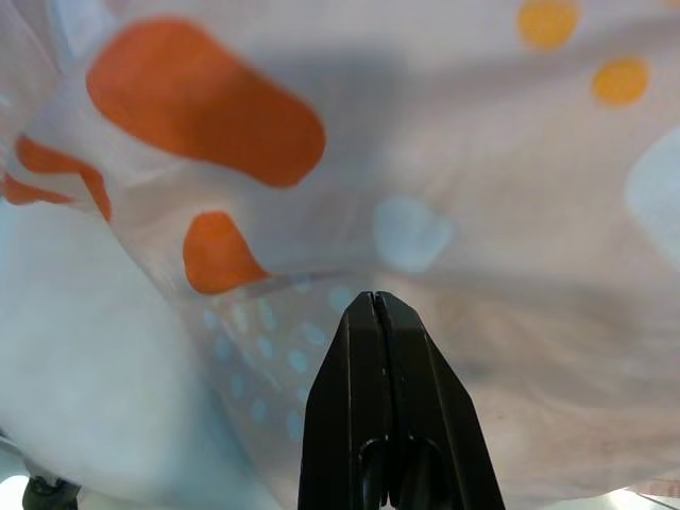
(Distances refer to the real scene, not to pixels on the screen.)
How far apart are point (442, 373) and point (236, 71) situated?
0.349 feet

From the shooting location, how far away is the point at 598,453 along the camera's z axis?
0.511ft

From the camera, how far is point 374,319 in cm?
9.0

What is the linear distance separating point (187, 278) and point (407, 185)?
0.398ft

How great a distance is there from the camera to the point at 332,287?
166 millimetres

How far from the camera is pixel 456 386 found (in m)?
0.075

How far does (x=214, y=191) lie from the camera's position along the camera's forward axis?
16.1 cm

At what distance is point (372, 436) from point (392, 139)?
8.6 centimetres

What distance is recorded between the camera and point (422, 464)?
6.8 centimetres

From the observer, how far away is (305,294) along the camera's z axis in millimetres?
175

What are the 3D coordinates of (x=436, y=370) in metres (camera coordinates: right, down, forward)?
(0.017, 0.022, 0.077)

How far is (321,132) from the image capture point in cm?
13.3

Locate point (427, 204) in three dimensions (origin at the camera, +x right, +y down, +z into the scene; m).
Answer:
(0.026, -0.014, 0.130)

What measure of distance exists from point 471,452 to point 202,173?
12.9cm

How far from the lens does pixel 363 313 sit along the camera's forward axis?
0.300ft

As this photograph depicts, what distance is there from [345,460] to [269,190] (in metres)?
0.106

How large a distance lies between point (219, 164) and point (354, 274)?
0.062 metres

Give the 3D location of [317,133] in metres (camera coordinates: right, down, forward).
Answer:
(-0.007, -0.036, 0.134)
